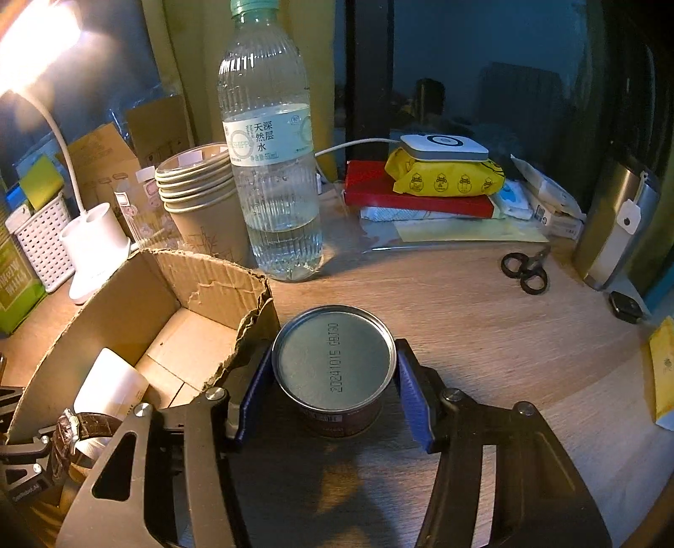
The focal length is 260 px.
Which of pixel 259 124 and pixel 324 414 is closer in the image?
pixel 324 414

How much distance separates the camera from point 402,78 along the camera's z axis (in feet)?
1.085

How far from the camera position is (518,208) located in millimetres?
274

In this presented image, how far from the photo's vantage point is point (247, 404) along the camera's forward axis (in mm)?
73

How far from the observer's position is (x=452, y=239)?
0.858 feet

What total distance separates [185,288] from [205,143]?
10.43 inches

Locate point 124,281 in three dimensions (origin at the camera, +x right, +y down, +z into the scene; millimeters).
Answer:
(-157, 4, 148)

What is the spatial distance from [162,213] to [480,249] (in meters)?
0.330

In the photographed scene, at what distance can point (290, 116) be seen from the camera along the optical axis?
13.7cm

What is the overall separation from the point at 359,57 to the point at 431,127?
0.601 ft

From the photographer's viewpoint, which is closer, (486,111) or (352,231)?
(352,231)

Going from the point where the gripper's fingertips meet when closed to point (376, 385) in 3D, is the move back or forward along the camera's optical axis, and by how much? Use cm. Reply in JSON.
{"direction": "back", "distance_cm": 3.1}

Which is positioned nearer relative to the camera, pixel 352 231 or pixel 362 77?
pixel 352 231

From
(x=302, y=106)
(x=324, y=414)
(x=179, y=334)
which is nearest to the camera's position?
(x=324, y=414)

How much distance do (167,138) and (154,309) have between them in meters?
0.232

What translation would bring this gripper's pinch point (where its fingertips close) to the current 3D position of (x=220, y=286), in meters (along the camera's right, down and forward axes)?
(-0.074, -0.029, 0.028)

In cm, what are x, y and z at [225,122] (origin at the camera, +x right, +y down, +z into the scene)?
(-7.2, -10.3, 14.1)

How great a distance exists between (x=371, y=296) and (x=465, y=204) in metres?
0.164

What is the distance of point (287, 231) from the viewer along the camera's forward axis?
0.198 meters

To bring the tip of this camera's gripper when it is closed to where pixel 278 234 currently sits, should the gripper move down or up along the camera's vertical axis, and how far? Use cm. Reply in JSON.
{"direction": "up", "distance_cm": 6.9}

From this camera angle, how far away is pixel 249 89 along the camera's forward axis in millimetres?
122

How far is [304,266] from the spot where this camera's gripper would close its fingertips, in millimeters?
107

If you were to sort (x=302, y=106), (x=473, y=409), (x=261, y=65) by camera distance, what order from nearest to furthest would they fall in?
(x=473, y=409), (x=261, y=65), (x=302, y=106)

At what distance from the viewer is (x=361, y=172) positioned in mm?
311

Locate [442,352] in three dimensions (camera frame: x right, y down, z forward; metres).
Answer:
(0.079, 0.055, 0.171)

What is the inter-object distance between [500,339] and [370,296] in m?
0.116

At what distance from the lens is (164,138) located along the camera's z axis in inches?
9.79
